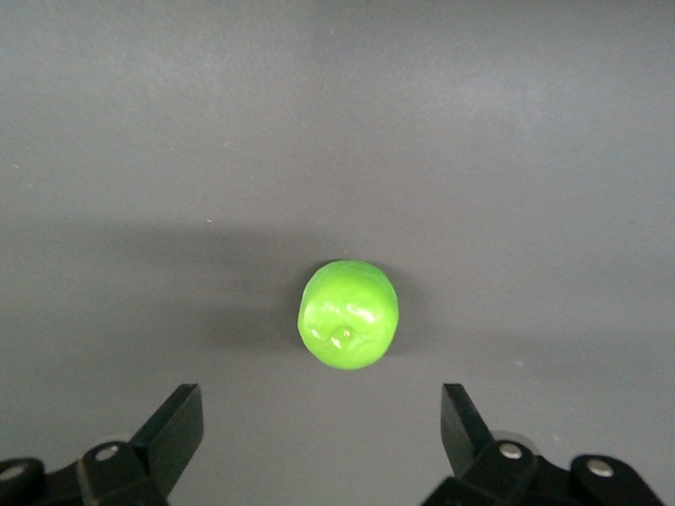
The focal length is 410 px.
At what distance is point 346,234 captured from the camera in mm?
335

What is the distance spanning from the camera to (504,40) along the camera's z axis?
0.294 metres

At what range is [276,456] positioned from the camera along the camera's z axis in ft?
1.293

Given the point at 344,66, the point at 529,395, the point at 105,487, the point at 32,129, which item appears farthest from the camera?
the point at 529,395

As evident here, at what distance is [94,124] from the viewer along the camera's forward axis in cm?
32.2

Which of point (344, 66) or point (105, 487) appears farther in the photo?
point (344, 66)

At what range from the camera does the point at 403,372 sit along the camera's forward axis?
1.197 feet

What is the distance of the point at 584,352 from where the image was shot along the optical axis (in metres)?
0.352

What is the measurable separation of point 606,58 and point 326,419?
1.222 feet

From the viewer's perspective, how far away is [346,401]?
37.5 cm

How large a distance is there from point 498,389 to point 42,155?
43.7cm

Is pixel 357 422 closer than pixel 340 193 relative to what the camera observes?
No

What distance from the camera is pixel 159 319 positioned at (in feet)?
1.189

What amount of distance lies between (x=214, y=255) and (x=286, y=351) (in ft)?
0.346

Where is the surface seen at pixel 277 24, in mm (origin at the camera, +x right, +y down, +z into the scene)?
(-46, -169, 298)

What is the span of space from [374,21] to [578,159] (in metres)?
0.187

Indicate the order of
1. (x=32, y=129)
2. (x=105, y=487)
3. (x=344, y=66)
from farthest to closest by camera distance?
(x=32, y=129)
(x=344, y=66)
(x=105, y=487)

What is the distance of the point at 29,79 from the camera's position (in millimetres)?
316

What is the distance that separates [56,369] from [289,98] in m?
0.330

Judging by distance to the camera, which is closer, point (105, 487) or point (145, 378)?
point (105, 487)

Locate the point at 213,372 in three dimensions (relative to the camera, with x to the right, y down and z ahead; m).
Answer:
(-0.116, 0.108, 0.373)

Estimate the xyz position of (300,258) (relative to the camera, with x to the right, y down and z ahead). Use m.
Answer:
(-0.034, 0.004, 0.342)

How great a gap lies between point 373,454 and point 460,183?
0.264 meters
